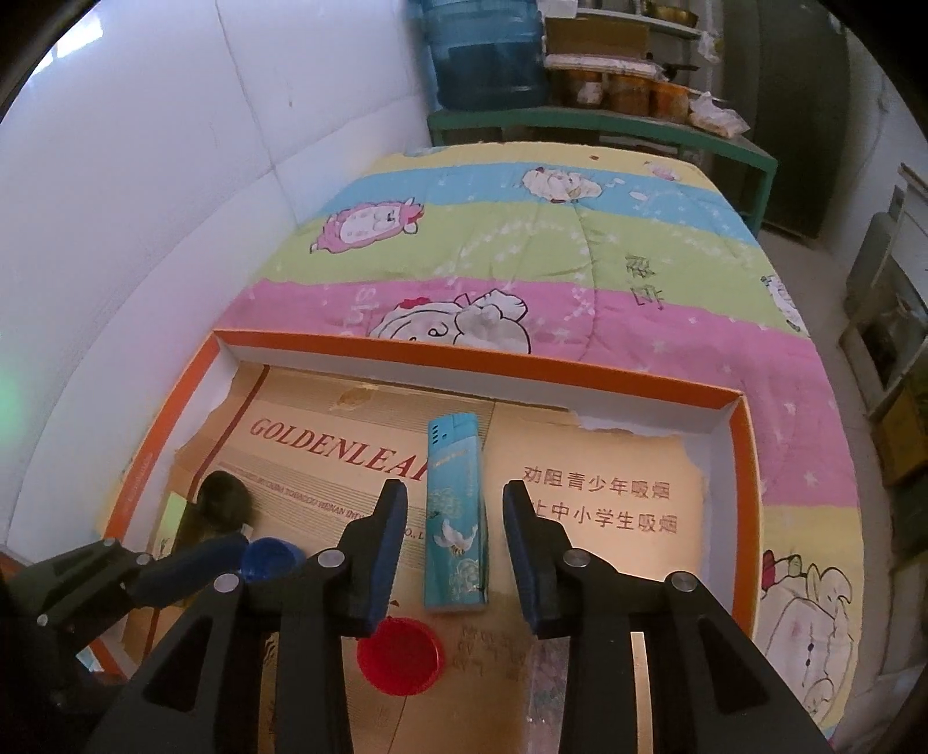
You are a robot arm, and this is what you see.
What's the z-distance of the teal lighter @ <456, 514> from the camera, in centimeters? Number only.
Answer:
12.6
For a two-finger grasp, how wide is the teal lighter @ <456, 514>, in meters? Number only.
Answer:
0.022
